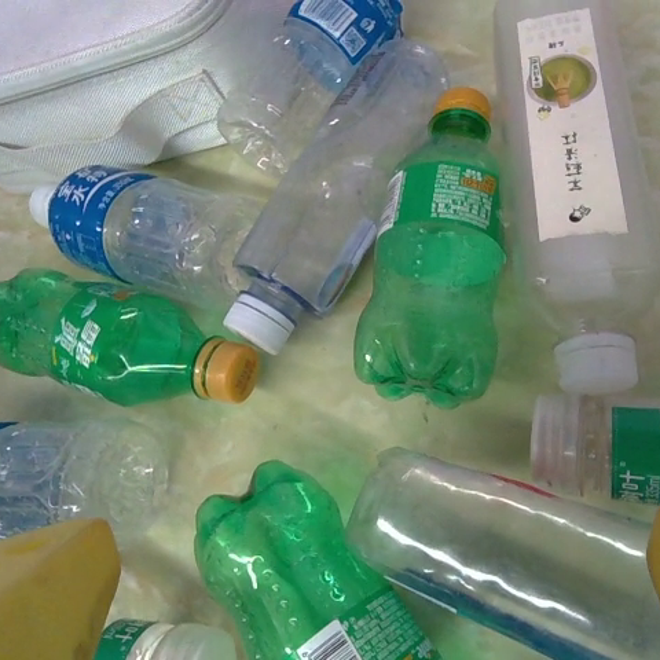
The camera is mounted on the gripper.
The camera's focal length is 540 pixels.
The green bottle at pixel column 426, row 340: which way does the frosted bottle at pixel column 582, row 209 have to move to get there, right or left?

Left.

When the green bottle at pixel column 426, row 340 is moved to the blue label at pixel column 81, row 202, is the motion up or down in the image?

Up.

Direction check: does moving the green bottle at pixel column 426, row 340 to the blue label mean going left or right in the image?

Left.

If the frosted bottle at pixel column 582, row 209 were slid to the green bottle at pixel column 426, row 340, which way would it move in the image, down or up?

Down.

